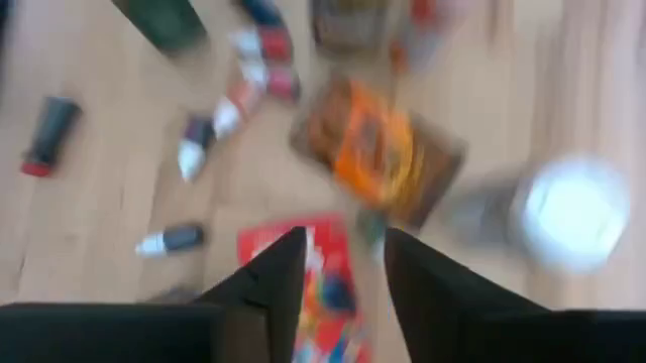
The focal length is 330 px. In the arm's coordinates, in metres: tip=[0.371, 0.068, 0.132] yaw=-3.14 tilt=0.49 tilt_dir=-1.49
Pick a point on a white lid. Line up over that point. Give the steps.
White lid: at (575, 210)
Where the gripper would land: (342, 230)
Gap right in the image ≈ 0.104 m
Gap up in the image ≈ 0.012 m
Image right, in the arm's axes = (cos(yaw), sin(yaw)) = (cos(-3.14), sin(-3.14)) = (-1.000, -0.002)
Image up, in the arm's axes = (-sin(yaw), cos(yaw)) = (0.002, -1.000)
Move = gap right * image right + gap up * image up = 0.104 * (-1.000, -0.002) + 0.012 * (0.002, -1.000) = (-0.104, -0.012) m
Goal = tip + move = (0.371, 0.068) + (-0.104, -0.012) = (0.267, 0.056) m
Distance to move = sqrt((-0.104)^2 + (-0.012)^2) = 0.105 m
Lined up before the move (within 0.02 m)? 0.105 >= 0.02, so no
